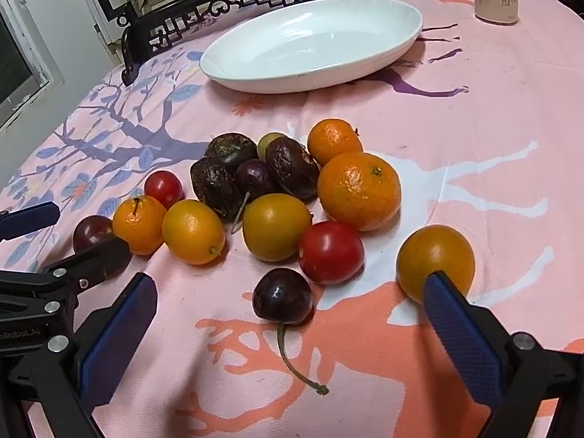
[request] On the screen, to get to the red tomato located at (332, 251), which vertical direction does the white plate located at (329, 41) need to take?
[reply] down
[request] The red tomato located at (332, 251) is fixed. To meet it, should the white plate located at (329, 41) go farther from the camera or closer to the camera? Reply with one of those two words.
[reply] closer
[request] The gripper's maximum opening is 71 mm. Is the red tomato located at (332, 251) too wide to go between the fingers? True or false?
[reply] false
